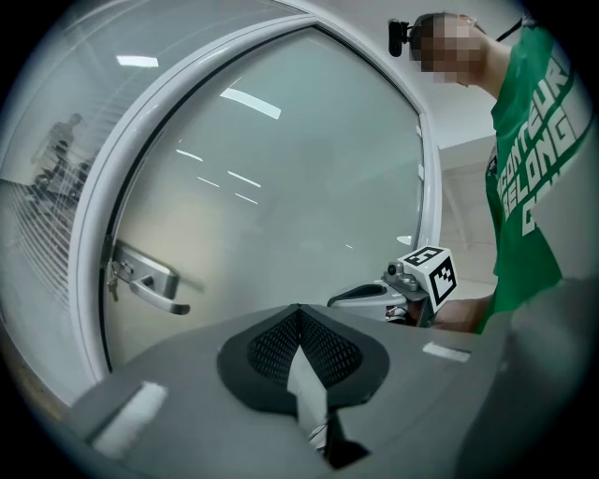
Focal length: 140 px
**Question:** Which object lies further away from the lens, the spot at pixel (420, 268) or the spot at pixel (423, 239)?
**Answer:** The spot at pixel (423, 239).

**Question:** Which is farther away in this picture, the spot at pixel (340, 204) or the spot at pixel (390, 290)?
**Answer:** The spot at pixel (340, 204).

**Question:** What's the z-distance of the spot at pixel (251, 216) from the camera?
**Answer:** Roughly 27.4 cm.

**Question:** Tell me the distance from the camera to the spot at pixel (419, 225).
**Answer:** Roughly 49.4 cm.

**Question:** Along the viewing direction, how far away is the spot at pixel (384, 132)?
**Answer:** Roughly 43.4 cm.

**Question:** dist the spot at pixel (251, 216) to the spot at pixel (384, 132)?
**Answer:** Roughly 58.7 cm.

